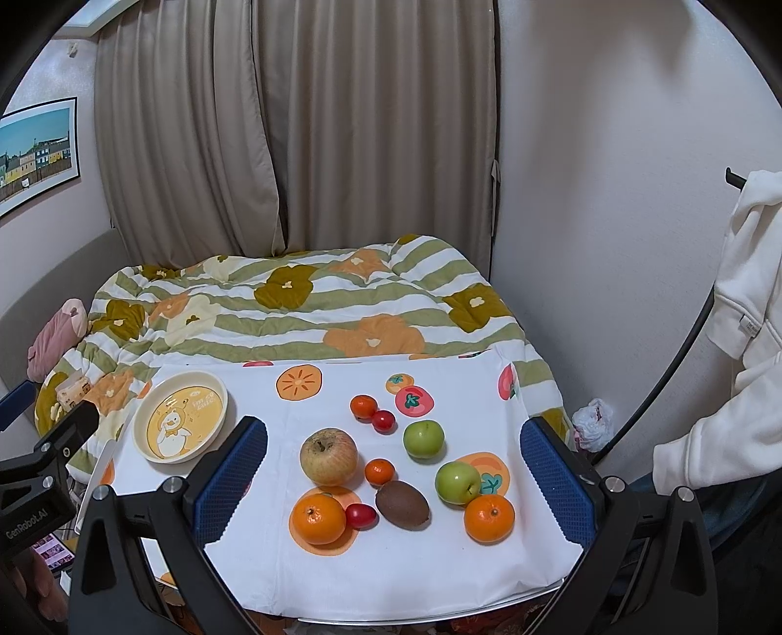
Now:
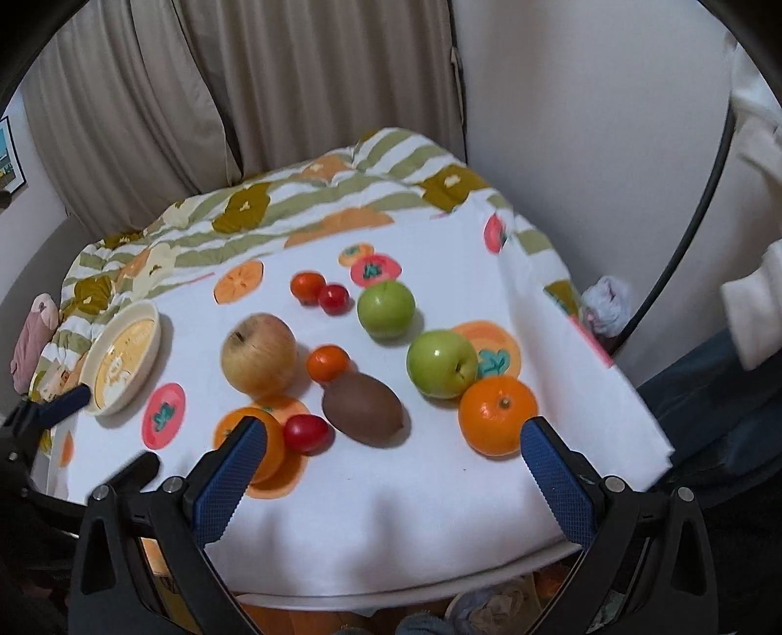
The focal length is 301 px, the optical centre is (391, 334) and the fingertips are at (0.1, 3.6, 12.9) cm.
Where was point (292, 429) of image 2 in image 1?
[352, 513]
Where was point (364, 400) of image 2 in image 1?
[406, 502]
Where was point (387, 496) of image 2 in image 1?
[411, 560]
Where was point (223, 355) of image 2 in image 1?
[303, 454]
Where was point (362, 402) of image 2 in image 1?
[404, 503]
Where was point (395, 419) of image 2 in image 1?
[424, 515]
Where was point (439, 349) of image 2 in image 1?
[458, 476]
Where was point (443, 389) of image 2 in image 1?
[457, 500]
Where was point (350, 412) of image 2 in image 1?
[395, 508]
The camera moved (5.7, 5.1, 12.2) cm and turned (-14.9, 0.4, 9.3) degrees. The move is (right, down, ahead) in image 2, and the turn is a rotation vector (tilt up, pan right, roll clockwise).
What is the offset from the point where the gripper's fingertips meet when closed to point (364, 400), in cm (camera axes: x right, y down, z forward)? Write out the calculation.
Same point in image 1: (406, 502)
Lens distortion: too large to triangulate
Depth ≈ 20.9 cm
Right of the camera = (x − centre x) × depth ÷ focal length = (364 − 391) × 20.9 ÷ 301 = -1.9 cm
Down from the camera = (y − centre y) × depth ÷ focal length = (400 − 334) × 20.9 ÷ 301 = 4.6 cm
From the fingertips = (right, down, depth) − fingertips = (-1.9, 4.6, 20.9) − (0.1, 3.6, 12.9) = (-2.0, 1.0, 8.0) cm
Would the fingertips close on that exact spot? no
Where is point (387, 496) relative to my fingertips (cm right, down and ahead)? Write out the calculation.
Same point in image 1: (411, 560)
Lens distortion: too large to triangulate
Depth ≈ 19.6 cm
Right of the camera ≈ -0.3 cm
Down from the camera ≈ 11.8 cm
From the fingertips = (right, down, depth) − fingertips = (-0.3, 11.8, 19.6) − (0.1, 3.6, 12.9) = (-0.4, 8.2, 6.7) cm
Would the fingertips close on that exact spot? no
